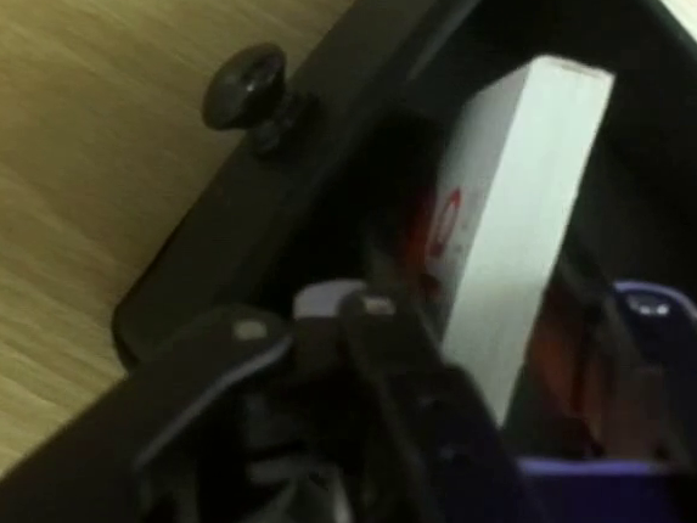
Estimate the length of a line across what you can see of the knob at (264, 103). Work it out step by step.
Physical size ≈ 2.2 cm
Edge pixels: (221, 67), (295, 130)
Apparent size = √((295 - 221)² + (130 - 67)²) = 97 px
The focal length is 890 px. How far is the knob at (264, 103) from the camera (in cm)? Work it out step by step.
Depth = focal length × physical size / apparent size = 890 × 2.2 / 97 = 20.2 cm
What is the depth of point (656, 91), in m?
0.224
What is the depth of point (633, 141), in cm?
25.4
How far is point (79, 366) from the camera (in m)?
0.225
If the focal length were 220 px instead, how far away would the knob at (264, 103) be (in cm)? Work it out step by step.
Depth = focal length × physical size / apparent size = 220 × 2.2 / 97 = 5.0 cm
